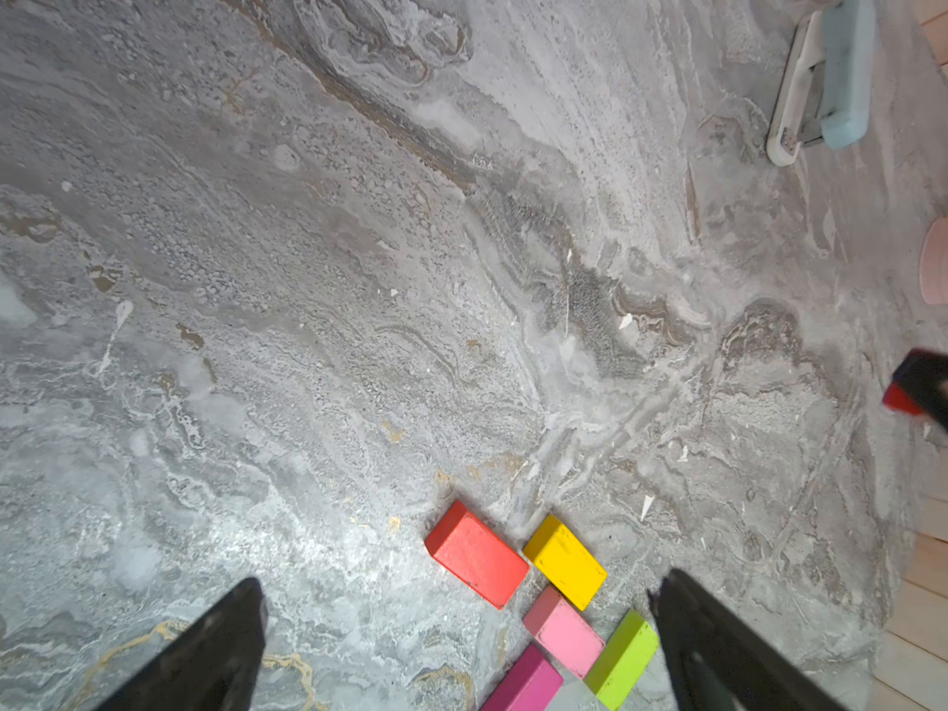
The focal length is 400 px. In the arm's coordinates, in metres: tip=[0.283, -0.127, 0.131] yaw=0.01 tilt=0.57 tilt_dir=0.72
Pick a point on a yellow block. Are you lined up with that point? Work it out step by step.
Yellow block: pixel (557, 554)
Where the gripper would land: (360, 447)
Gap right in the image ≈ 0.114 m
Gap up in the image ≈ -0.075 m
Image right, in the arm's axes = (cos(yaw), sin(yaw)) = (cos(0.01), sin(0.01)) = (1.000, 0.010)
Image up, in the arm's axes = (-sin(yaw), cos(yaw)) = (-0.010, 1.000)
Move = gap right · image right + gap up · image up = 0.114 · (1.000, 0.010) + (-0.075) · (-0.010, 1.000) = (0.115, -0.074) m
Goal = tip + move = (0.283, -0.127) + (0.115, -0.074) = (0.398, -0.201) m
Length of the move = √(0.115² + (-0.074)²) = 0.137 m
Lined up (within 0.02 m)? 0.137 ≥ 0.02, so no
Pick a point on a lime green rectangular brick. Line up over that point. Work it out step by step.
Lime green rectangular brick: pixel (633, 645)
Where the gripper would land: (360, 447)
Gap right in the image ≈ 0.184 m
Gap up in the image ≈ -0.157 m
Image right, in the arm's axes = (cos(yaw), sin(yaw)) = (cos(0.01), sin(0.01)) = (1.000, 0.010)
Image up, in the arm's axes = (-sin(yaw), cos(yaw)) = (-0.010, 1.000)
Move = gap right · image right + gap up · image up = 0.184 · (1.000, 0.010) + (-0.157) · (-0.010, 1.000) = (0.186, -0.155) m
Goal = tip + move = (0.283, -0.127) + (0.186, -0.155) = (0.469, -0.282) m
Length of the move = √(0.186² + (-0.155)²) = 0.242 m
Lined up to begin with (within 0.02 m)? 0.242 ≥ 0.02, so no
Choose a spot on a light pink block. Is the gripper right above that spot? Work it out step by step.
Light pink block: pixel (565, 635)
Where the gripper would land: (360, 447)
Gap right in the image ≈ 0.124 m
Gap up in the image ≈ -0.129 m
Image right, in the arm's axes = (cos(yaw), sin(yaw)) = (cos(0.01), sin(0.01)) = (1.000, 0.010)
Image up, in the arm's axes = (-sin(yaw), cos(yaw)) = (-0.010, 1.000)
Move = gap right · image right + gap up · image up = 0.124 · (1.000, 0.010) + (-0.129) · (-0.010, 1.000) = (0.125, -0.128) m
Goal = tip + move = (0.283, -0.127) + (0.125, -0.128) = (0.408, -0.255) m
Length of the move = √(0.125² + (-0.128)²) = 0.179 m
Lined up (within 0.02 m)? 0.179 ≥ 0.02, so no
